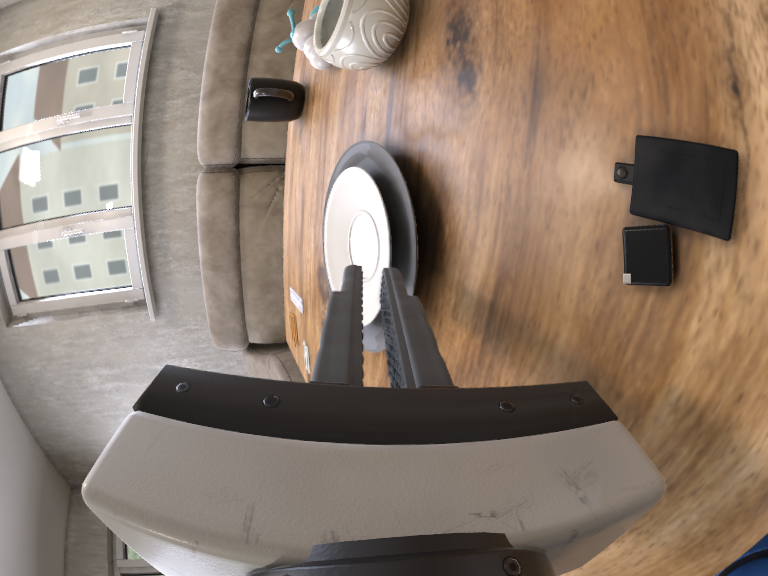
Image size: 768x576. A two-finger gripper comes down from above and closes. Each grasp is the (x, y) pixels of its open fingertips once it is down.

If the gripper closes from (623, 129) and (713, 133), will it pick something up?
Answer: No

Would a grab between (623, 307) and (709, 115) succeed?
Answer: Yes

